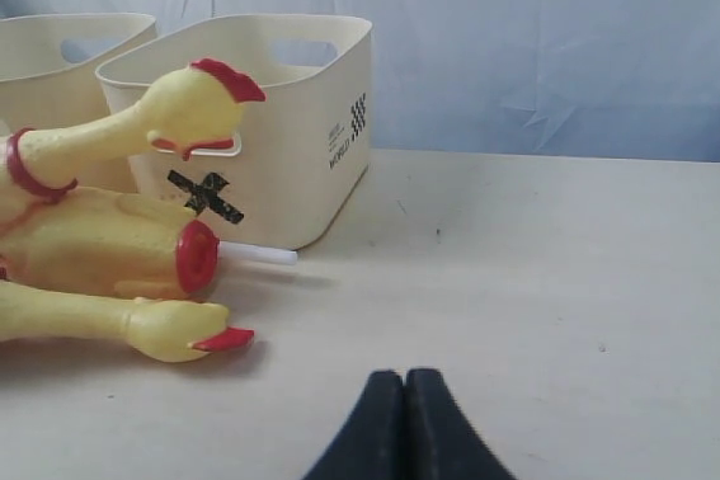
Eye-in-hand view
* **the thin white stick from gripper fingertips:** 16.1 in
